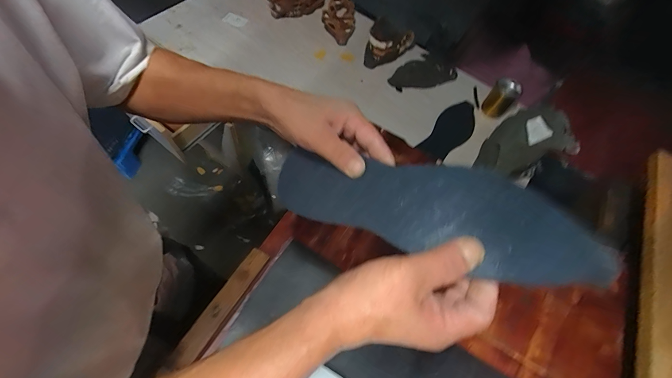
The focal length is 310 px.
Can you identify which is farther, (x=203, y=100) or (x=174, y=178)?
(x=174, y=178)

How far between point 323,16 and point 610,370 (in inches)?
44.62

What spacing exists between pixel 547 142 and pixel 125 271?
30.95 inches

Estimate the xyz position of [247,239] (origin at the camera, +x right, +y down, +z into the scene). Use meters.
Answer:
(-0.408, 0.232, 1.432)

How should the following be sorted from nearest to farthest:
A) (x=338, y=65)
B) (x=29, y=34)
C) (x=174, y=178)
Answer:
(x=29, y=34) → (x=338, y=65) → (x=174, y=178)

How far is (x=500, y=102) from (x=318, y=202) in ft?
2.628

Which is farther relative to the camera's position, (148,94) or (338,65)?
(338,65)

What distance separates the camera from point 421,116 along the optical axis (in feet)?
2.961

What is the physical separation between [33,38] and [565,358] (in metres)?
0.751

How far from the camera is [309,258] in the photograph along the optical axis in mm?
528

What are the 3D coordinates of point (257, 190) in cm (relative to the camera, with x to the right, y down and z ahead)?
(-37.7, 0.5, 149.1)

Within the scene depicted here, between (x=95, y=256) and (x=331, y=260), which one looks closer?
(x=95, y=256)

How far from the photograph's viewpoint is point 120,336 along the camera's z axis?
345mm

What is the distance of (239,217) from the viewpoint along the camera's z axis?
1.476 meters

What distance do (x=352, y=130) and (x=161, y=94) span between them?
235 mm

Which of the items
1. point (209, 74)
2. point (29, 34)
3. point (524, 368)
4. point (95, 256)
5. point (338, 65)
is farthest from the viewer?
point (338, 65)

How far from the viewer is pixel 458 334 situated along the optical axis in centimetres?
22.8

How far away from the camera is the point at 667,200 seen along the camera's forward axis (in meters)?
0.524

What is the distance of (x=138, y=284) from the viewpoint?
383 mm

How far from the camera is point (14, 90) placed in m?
0.218

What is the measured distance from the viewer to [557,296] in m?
0.515

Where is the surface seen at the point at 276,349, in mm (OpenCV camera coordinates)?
(-44, 118, 228)

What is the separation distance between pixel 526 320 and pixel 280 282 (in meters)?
0.403
